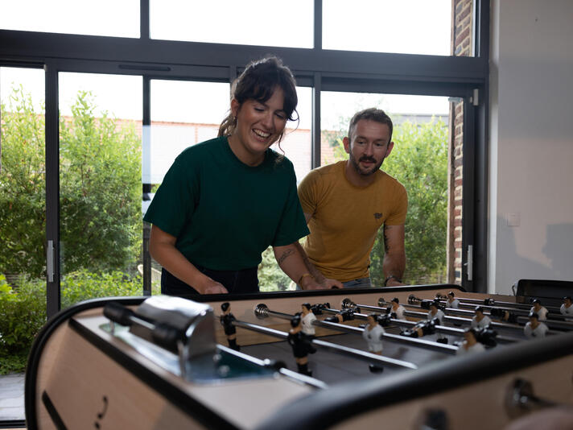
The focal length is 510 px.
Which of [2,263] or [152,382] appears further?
[2,263]

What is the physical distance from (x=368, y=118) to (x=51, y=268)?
7.08ft

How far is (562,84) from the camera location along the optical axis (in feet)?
12.2

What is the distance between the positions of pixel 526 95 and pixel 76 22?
10.3ft

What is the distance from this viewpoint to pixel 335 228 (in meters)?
2.56

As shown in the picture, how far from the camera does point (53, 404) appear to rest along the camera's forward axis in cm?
113

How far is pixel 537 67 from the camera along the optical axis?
3677 mm

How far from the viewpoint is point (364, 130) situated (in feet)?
8.22

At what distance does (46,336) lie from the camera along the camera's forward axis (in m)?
1.18

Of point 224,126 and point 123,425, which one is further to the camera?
point 224,126

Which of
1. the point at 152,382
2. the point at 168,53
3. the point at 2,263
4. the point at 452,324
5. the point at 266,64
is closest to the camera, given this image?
the point at 152,382

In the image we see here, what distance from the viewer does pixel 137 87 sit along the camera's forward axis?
3.35m

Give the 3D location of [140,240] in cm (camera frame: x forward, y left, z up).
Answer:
(334, 96, -17)

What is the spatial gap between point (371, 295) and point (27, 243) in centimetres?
377

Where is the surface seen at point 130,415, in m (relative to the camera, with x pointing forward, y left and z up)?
(0.76, 0.23, -0.30)

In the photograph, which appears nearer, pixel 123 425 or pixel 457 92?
pixel 123 425

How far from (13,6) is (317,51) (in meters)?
2.03

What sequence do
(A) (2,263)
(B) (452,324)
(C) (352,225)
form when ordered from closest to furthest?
(B) (452,324)
(C) (352,225)
(A) (2,263)

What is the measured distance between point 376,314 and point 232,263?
59 centimetres

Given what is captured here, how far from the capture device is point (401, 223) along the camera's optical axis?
109 inches

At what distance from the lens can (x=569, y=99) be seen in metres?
3.71

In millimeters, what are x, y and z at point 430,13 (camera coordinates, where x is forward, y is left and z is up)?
(3851, -1089, 1520)

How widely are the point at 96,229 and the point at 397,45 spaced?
2479 millimetres
